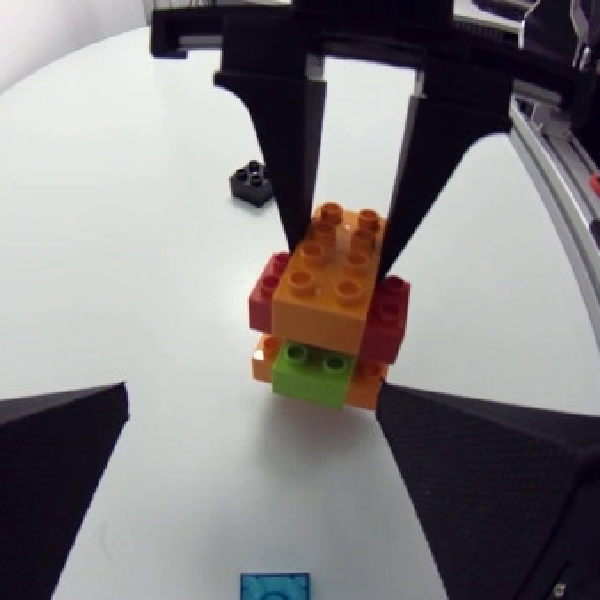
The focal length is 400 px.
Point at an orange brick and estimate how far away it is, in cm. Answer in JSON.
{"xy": [322, 299], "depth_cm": 13.0}
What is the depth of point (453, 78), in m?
0.099
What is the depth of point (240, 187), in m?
0.324
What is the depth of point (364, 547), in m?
0.166
